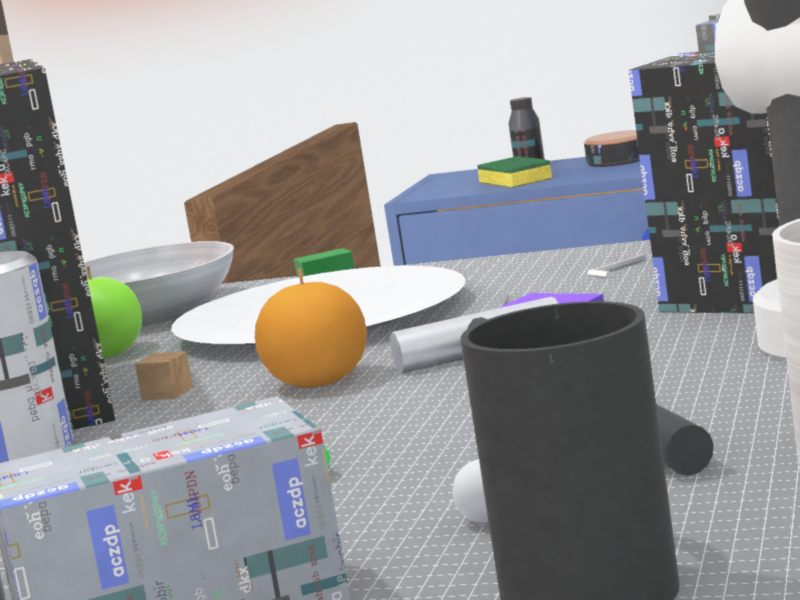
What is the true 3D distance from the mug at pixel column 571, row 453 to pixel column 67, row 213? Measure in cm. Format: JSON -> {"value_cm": 50.4}
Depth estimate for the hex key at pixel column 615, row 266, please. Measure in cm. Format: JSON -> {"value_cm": 128.7}
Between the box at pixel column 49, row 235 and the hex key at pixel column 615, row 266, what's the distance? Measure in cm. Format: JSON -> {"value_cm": 44.4}
